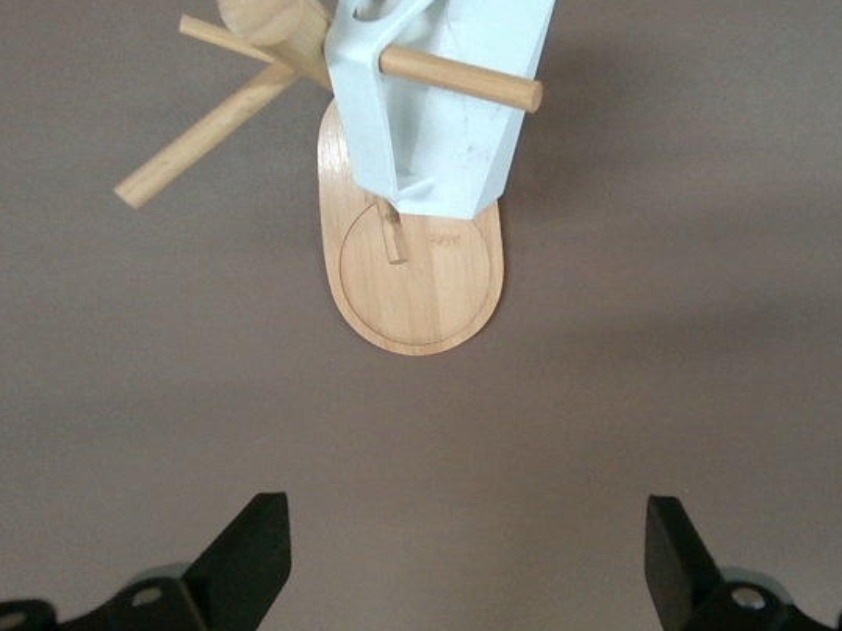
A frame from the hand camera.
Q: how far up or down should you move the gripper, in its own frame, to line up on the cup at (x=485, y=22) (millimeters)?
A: 154 mm up
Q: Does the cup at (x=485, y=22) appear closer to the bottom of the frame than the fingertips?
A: no
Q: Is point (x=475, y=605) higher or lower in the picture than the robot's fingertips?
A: lower
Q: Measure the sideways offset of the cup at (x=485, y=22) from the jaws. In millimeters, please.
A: 3 mm to the right
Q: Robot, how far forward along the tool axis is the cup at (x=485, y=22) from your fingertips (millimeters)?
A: 58 mm
